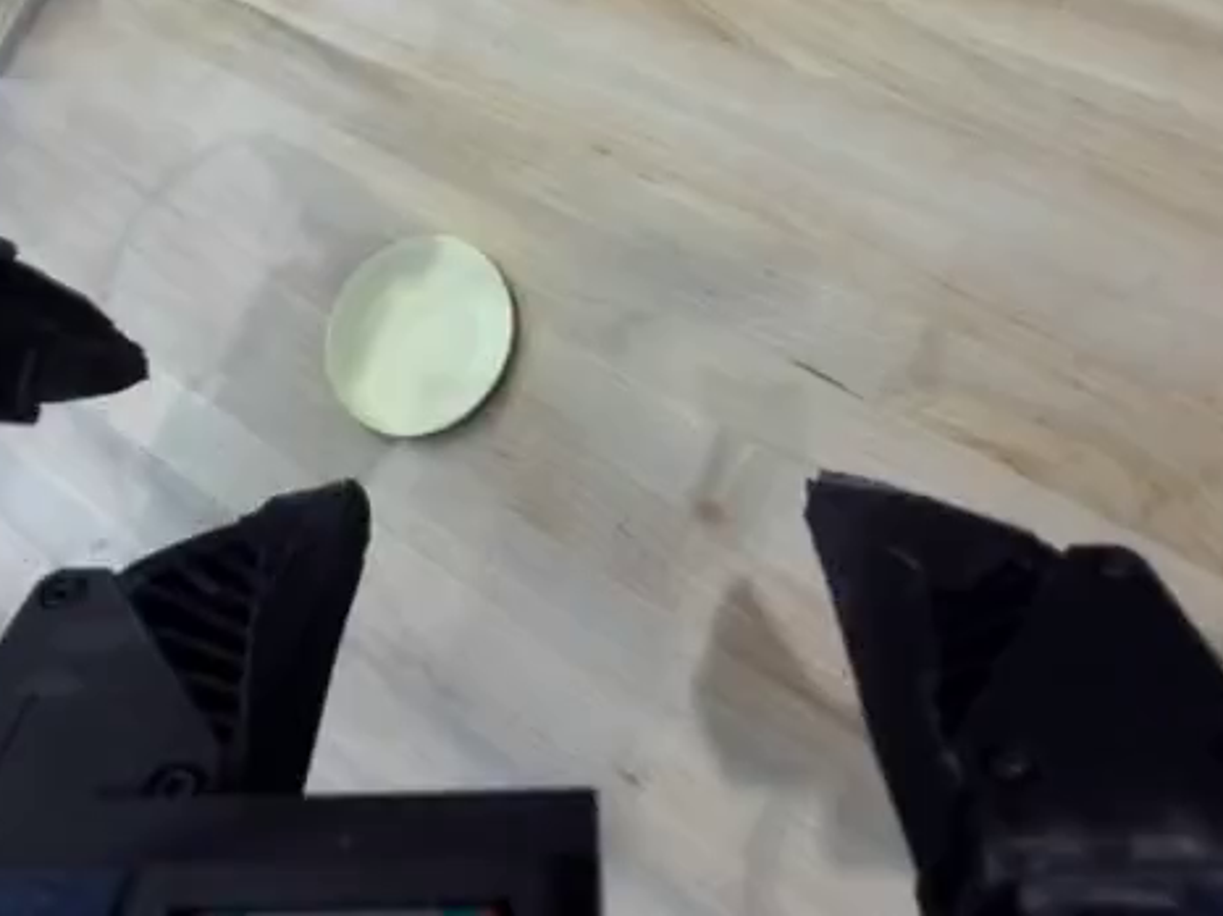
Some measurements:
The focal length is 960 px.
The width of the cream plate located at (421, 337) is 115 millimeters.
